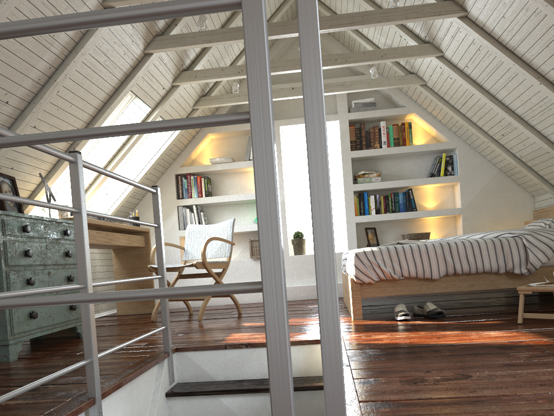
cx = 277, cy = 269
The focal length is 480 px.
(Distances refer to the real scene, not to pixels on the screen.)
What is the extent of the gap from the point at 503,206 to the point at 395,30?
2.03m

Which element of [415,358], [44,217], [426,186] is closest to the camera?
[415,358]

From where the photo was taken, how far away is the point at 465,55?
134 inches

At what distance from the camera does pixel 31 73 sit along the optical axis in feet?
8.36

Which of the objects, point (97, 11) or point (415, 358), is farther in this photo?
point (415, 358)

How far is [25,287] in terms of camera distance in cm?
255

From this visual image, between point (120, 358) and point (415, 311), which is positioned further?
point (415, 311)

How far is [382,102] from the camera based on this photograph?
194 inches

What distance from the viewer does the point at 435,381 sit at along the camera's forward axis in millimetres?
1495

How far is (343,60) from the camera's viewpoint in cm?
365

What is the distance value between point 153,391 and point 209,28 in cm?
280

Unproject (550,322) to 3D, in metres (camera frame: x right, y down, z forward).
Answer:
(1.39, 0.27, 2.42)

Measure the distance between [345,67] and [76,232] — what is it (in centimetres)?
415

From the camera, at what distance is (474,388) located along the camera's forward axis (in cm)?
138

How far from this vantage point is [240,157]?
5092 millimetres

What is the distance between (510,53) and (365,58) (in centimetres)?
104

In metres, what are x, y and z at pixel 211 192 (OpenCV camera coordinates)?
(-0.70, -0.83, 5.14)

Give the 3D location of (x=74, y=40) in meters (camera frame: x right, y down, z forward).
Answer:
(-1.12, -1.27, 2.63)

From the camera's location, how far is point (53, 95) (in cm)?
274

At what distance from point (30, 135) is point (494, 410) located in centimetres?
118

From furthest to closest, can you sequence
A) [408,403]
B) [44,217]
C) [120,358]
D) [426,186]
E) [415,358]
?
[426,186]
[44,217]
[120,358]
[415,358]
[408,403]

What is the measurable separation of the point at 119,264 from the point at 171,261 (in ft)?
1.97

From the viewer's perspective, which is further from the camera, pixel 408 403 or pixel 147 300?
pixel 147 300
